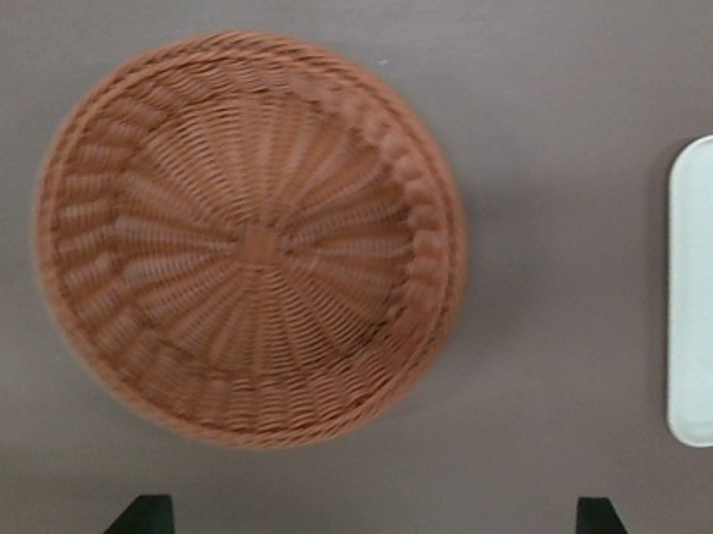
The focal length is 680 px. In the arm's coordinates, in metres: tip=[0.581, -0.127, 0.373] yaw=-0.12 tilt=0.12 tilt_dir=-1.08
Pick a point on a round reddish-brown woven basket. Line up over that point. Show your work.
Round reddish-brown woven basket: at (253, 225)
Spot straight below the gripper: (379, 235)
Offset right in the picture ≈ -0.092 m
Offset up in the picture ≈ 0.009 m
Picture right, in the arm's axes = (cos(yaw), sin(yaw)) = (cos(-0.12), sin(-0.12)) = (0.993, -0.120)
Picture up, in the arm's axes = (-sin(yaw), cos(yaw)) = (0.120, 0.993)
Move = offset right * picture right + offset up * picture up = -0.092 * (0.993, -0.120) + 0.009 * (0.120, 0.993) = (-0.090, 0.020) m
New position = tip + move = (0.581, -0.127) + (-0.090, 0.020) = (0.491, -0.107) m
Length of the move = sqrt((-0.090)^2 + 0.020^2) = 0.092 m
Lined up already (within 0.02 m)? 0.092 >= 0.02, so no
